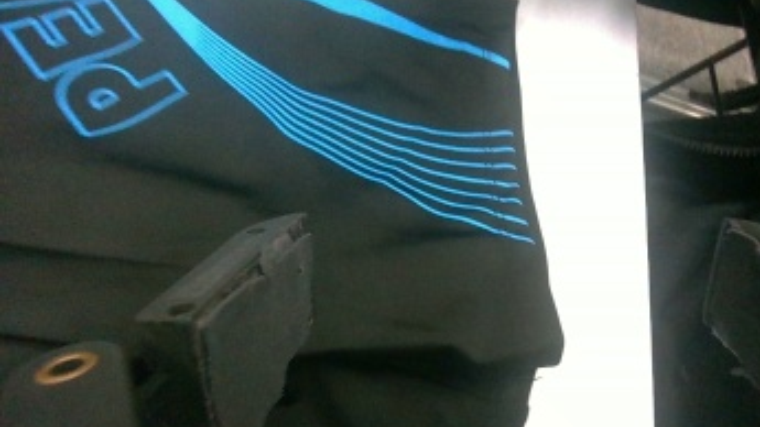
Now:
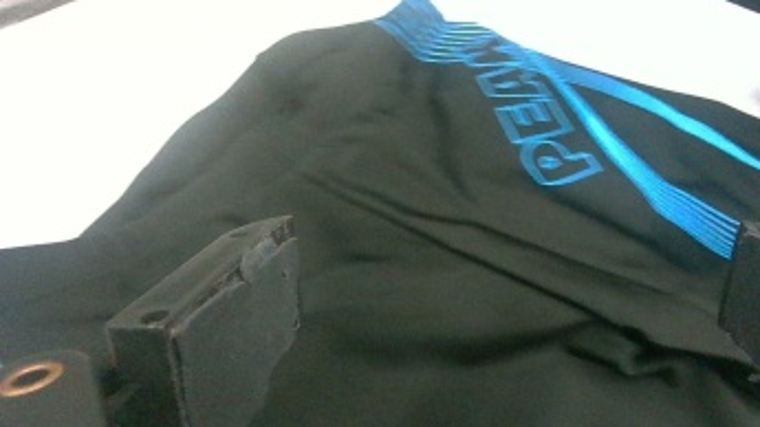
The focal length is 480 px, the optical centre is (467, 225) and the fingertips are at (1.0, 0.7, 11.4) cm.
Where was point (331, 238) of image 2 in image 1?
out of view
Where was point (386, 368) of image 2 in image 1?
out of view
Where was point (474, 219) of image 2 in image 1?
out of view
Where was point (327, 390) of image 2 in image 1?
out of view
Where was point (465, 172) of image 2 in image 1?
out of view
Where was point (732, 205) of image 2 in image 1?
[401, 103]
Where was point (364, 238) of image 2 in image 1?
out of view
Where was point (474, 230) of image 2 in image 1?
out of view
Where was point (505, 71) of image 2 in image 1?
out of view
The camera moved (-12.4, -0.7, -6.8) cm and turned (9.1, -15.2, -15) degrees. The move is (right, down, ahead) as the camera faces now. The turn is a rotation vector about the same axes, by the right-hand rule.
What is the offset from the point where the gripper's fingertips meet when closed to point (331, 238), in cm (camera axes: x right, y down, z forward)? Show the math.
Same point in image 1: out of view, so can't triangulate
Depth by eye ≈ 23.2 cm
Right of the camera = (x - centre x) · depth / focal length = (331 - 467) · 23.2 / 480 = -6.6 cm
Down from the camera = (y - centre y) · depth / focal length = (238 - 225) · 23.2 / 480 = 0.6 cm
Offset = (right, down, depth) - fingertips = (-6.6, 0.6, 23.2) - (1.0, 0.7, 11.4) = (-7.6, -0.1, 11.8) cm
If I closed now, would that point be between the fingertips? no
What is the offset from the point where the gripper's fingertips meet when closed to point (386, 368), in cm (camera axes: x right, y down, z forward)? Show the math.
Same point in image 1: out of view, so can't triangulate
Depth by eye ≈ 19.9 cm
Right of the camera = (x - centre x) · depth / focal length = (386 - 467) · 19.9 / 480 = -3.4 cm
Down from the camera = (y - centre y) · depth / focal length = (368 - 225) · 19.9 / 480 = 5.9 cm
Offset = (right, down, depth) - fingertips = (-3.4, 5.9, 19.9) - (1.0, 0.7, 11.4) = (-4.4, 5.2, 8.5) cm
If I closed now, would that point be between the fingertips? no
